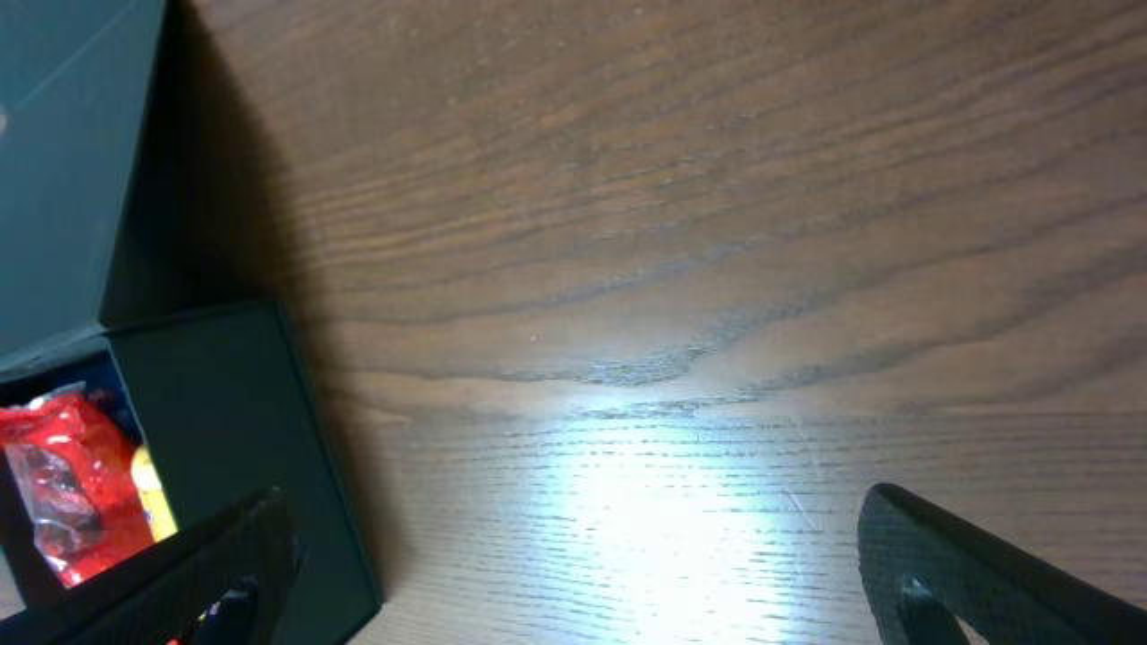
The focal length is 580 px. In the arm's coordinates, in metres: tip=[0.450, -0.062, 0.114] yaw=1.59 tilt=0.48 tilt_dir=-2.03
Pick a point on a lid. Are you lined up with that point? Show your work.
Lid: at (77, 43)
Where the gripper would land: (716, 352)
Offset right in the picture ≈ -0.367 m
Offset up in the picture ≈ 0.135 m
Picture right, in the arm's axes = (cos(yaw), sin(yaw)) = (cos(1.59), sin(1.59)) = (-0.019, 1.000)
Picture up, in the arm's axes = (-sin(yaw), cos(yaw)) = (-1.000, -0.019)
Move = offset right × picture right + offset up × picture up = -0.367 × (-0.019, 1.000) + 0.135 × (-1.000, -0.019) = (-0.128, -0.370) m
New position = tip + move = (0.450, -0.062) + (-0.128, -0.370) = (0.322, -0.432) m
Distance to move = √((-0.128)² + (-0.370)²) = 0.392 m
Lined up (within 0.02 m)? 0.392 ≥ 0.02, so no
